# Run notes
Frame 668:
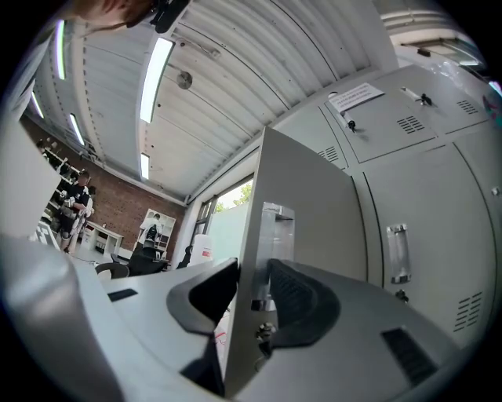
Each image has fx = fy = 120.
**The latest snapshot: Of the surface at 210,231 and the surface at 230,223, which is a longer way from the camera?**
surface at 210,231

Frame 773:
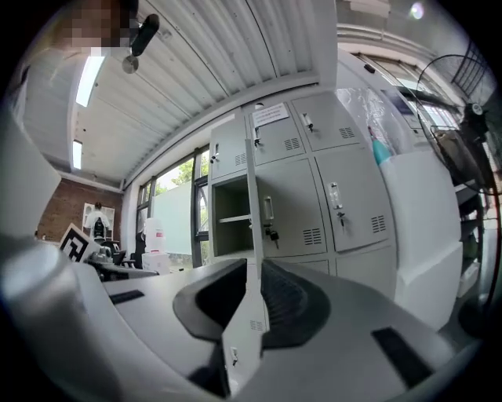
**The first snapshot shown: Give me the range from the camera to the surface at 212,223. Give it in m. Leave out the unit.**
2.71

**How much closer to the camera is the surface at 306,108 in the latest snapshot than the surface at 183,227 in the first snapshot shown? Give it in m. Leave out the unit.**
2.99

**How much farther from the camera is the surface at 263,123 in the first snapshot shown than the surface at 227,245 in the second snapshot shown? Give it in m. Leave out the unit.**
0.92

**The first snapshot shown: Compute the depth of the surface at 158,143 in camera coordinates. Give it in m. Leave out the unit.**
2.07

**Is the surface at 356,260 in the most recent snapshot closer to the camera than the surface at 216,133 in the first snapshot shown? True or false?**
true

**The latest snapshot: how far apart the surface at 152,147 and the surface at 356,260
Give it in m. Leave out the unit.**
3.45

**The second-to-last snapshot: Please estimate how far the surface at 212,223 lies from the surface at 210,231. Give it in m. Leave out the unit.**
0.18

